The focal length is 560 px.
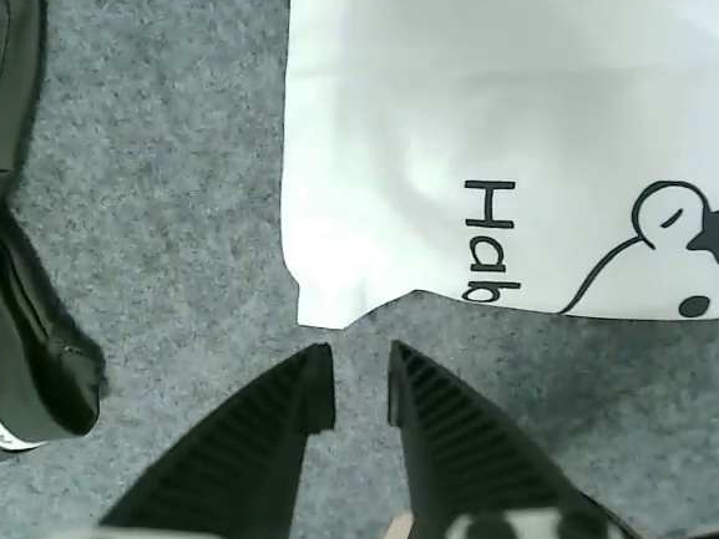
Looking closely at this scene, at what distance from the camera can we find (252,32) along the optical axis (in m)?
0.192

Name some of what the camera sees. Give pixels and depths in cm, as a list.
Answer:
- black garment [9,280]: 21.2 cm
- white shirt [532,117]: 19.7 cm

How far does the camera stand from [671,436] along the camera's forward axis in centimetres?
24.1

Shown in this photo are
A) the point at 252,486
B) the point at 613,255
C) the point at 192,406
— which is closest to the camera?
the point at 252,486

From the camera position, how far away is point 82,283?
224 mm

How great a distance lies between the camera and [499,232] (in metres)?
0.210

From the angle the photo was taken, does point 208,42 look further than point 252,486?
Yes

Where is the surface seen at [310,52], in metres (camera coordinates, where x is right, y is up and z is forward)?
(-0.017, 0.074, 0.193)

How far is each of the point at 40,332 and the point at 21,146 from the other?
71 millimetres

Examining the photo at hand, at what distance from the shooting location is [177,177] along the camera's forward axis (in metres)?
0.209

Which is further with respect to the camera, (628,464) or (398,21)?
(628,464)

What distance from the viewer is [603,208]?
20.8cm

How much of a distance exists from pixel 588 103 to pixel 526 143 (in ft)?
0.080

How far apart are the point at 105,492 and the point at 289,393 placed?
0.635 ft

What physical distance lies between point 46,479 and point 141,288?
0.109 meters

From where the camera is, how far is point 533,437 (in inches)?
9.54

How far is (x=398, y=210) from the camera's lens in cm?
20.9

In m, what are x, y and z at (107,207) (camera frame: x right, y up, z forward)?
(-0.095, 0.023, 0.214)
